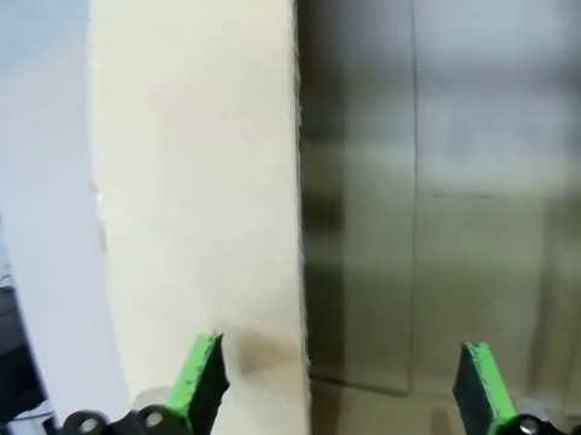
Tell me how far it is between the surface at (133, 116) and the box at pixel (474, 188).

approximately 6 in

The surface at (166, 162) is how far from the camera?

approximately 6 in

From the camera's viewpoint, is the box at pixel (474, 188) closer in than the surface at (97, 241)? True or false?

true

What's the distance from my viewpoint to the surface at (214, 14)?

approximately 5 in

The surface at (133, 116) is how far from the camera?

approximately 7 in

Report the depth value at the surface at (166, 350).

approximately 7 in

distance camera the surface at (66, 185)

approximately 15 in

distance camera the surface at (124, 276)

approximately 8 in

